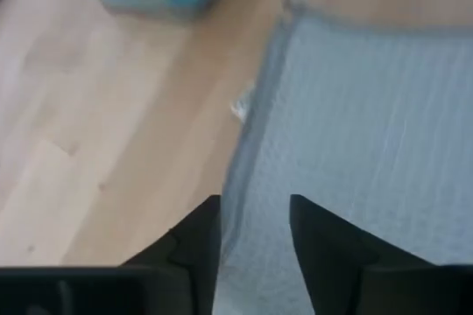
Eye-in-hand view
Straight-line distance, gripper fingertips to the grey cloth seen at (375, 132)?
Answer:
About 9.9 centimetres from the grey cloth seen at (375, 132).
